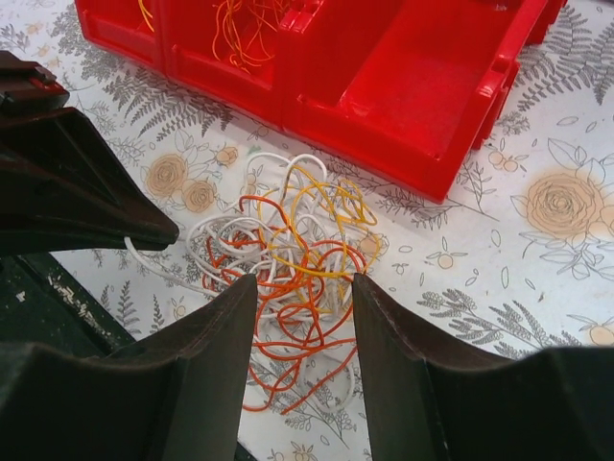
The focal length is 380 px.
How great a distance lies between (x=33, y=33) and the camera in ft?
1.419

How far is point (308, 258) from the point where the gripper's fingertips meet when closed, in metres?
0.095

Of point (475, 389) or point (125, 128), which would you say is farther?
point (125, 128)

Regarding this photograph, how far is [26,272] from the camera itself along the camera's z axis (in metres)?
0.336

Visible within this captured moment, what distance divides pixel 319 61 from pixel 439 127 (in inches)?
3.68

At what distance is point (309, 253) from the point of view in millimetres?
246

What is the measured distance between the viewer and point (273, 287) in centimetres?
24.8

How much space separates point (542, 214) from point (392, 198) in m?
0.091

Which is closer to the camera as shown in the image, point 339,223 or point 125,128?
point 339,223

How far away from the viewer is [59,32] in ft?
1.375

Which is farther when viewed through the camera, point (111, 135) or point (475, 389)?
point (111, 135)

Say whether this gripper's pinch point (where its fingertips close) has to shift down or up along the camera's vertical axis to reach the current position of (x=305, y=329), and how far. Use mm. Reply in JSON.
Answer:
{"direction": "down", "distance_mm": 43}

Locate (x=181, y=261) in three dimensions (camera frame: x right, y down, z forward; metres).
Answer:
(-0.096, 0.021, 0.287)

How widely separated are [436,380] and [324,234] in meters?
0.208

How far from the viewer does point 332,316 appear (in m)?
0.243

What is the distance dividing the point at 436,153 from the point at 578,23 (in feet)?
0.516

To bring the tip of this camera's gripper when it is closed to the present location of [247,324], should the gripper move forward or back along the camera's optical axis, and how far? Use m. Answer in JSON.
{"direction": "back", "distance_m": 0.022}

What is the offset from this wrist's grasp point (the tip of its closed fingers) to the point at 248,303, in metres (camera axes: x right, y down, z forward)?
(-0.019, 0.004, -0.020)

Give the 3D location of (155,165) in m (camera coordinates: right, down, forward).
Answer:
(-0.130, -0.059, 0.322)

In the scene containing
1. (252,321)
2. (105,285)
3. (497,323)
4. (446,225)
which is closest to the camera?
(252,321)

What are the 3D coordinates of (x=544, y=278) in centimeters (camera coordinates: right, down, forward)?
(13.8, 2.5, 21.7)

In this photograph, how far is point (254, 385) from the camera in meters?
0.245

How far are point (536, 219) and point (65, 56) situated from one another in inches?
18.67

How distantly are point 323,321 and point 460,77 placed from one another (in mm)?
197

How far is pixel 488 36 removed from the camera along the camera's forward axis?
27.0cm

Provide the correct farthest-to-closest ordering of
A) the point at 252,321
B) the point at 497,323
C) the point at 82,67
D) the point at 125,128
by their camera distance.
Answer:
the point at 82,67 → the point at 125,128 → the point at 497,323 → the point at 252,321

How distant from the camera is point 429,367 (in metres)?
0.060
